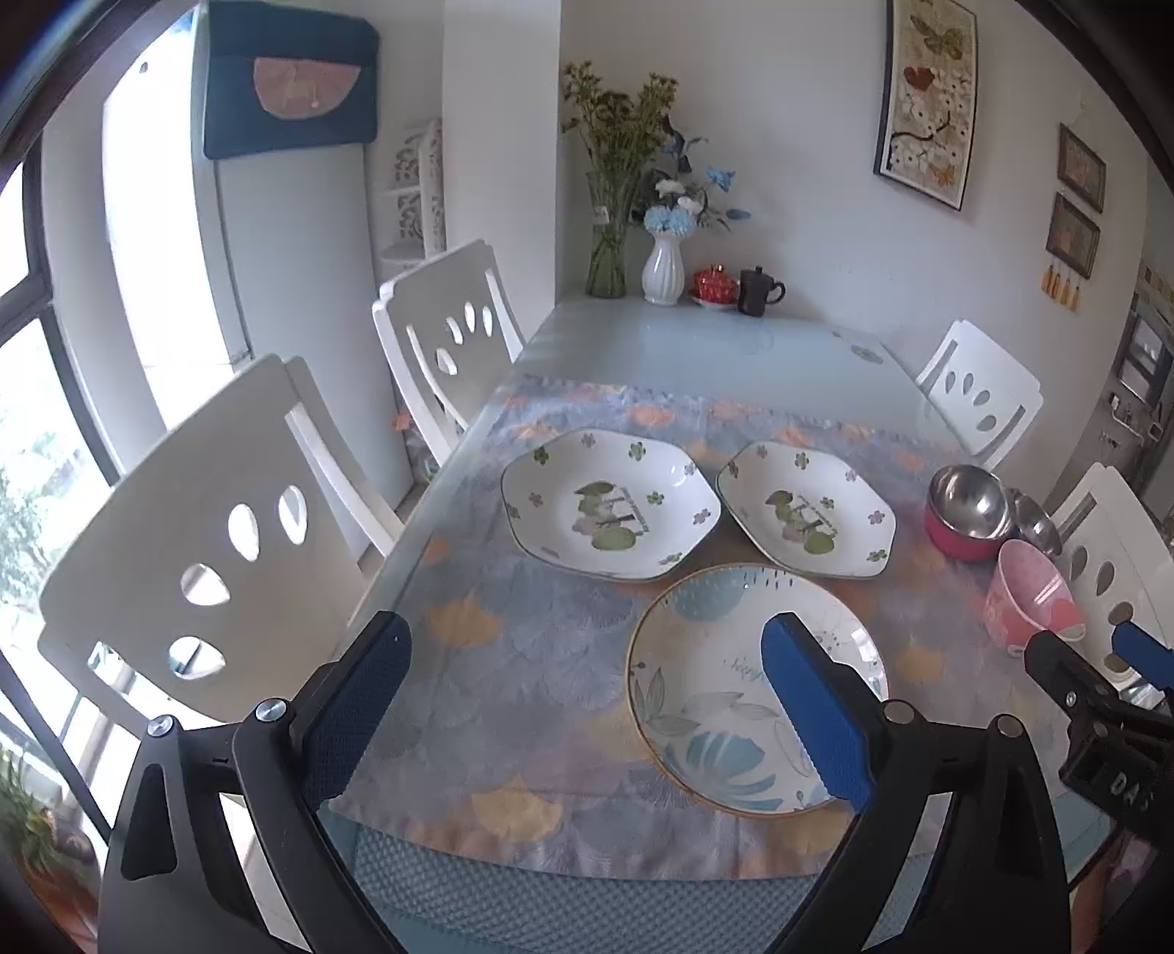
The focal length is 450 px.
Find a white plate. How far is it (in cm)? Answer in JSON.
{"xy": [596, 501], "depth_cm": 44.5}
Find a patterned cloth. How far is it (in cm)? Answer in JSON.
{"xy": [507, 750], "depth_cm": 26.1}
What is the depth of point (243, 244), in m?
0.609
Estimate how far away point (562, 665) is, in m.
0.312
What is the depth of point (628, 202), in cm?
82.5
